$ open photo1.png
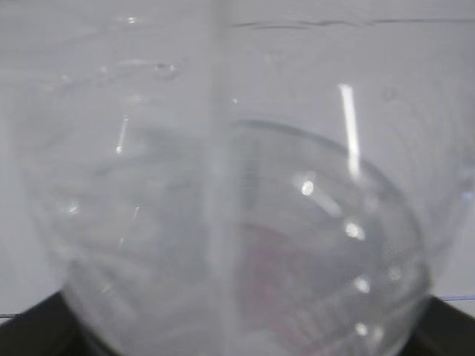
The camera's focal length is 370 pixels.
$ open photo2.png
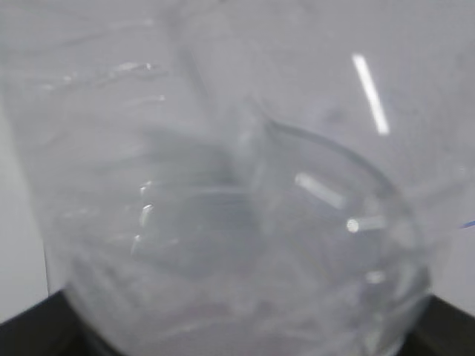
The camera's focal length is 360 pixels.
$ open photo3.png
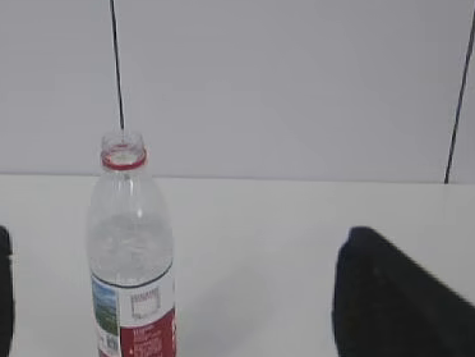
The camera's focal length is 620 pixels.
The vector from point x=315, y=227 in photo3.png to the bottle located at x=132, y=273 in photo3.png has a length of 0.32 m.
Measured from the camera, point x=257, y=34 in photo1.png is 0.40 m away.
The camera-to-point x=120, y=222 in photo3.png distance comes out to 0.43 m.
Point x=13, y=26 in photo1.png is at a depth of 0.41 m.
